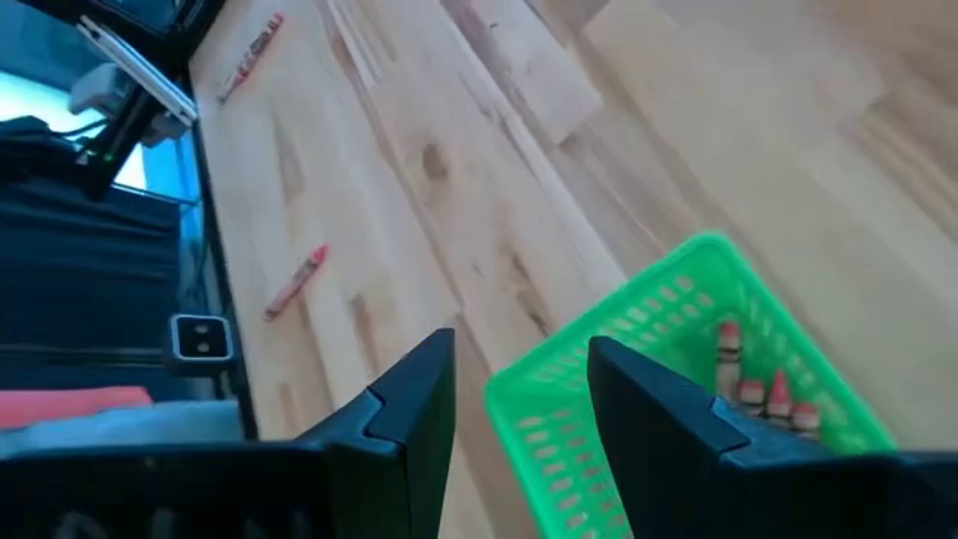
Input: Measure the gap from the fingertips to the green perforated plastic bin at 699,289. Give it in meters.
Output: ~0.109 m.
